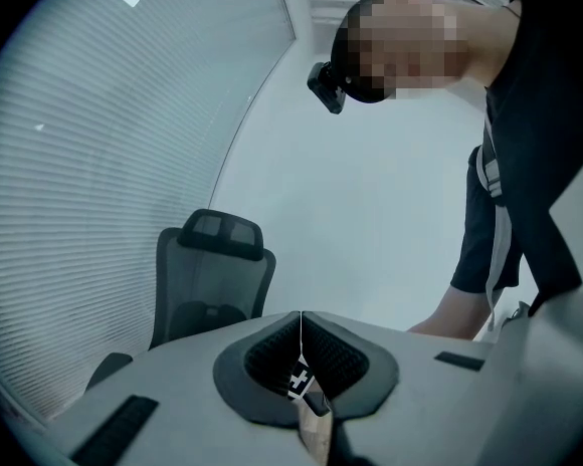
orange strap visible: no
